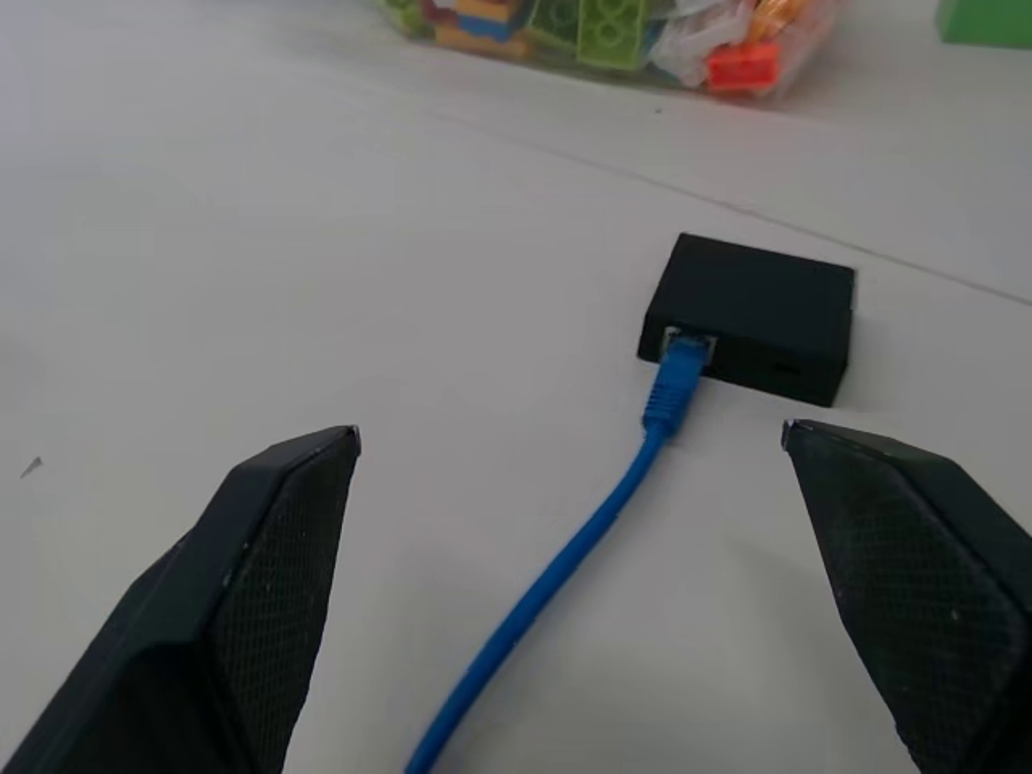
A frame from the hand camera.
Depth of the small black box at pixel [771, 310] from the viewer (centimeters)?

Roughly 17.6cm from the viewpoint.

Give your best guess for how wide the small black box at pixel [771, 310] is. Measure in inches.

Roughly 2.1in.

